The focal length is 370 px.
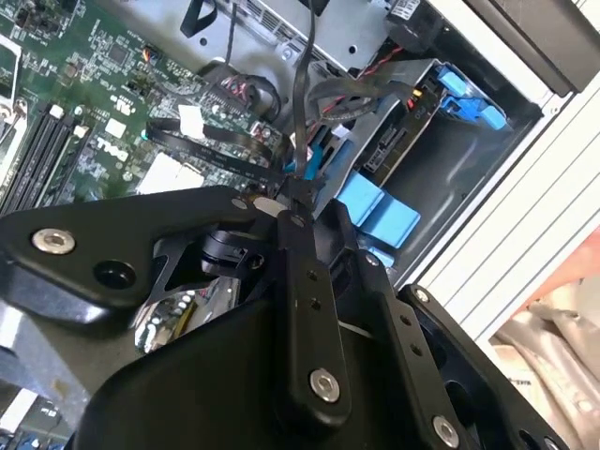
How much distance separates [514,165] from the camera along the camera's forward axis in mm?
211

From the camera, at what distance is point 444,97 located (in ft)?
0.681

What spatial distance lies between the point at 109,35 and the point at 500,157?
293mm

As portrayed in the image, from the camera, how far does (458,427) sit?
0.224ft

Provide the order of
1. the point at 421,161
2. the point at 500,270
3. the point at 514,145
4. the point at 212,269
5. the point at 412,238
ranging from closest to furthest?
the point at 212,269
the point at 514,145
the point at 412,238
the point at 421,161
the point at 500,270

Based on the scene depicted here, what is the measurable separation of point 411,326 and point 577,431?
0.630 metres

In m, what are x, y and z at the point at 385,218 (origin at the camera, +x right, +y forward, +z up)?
(0.052, 0.225, 0.003)

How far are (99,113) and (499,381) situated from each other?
0.326 m

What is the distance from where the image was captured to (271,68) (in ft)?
1.044

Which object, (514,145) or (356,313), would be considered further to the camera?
(514,145)

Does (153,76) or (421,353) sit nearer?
(421,353)

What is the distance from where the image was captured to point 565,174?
41.3cm

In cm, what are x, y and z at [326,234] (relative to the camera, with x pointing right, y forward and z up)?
(1.0, 13.9, -0.4)

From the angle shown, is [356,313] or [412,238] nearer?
[356,313]

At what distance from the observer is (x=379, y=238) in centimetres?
22.9

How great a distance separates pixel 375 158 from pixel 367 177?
0.038ft

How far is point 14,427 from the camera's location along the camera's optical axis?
280 mm

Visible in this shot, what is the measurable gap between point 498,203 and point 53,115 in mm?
439

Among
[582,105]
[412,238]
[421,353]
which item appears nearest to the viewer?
[421,353]

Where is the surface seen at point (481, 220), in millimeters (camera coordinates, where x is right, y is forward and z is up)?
(208, 422, 4)

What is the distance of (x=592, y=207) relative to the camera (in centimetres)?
43.9

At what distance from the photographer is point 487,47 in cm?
18.2

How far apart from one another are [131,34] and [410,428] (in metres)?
0.323
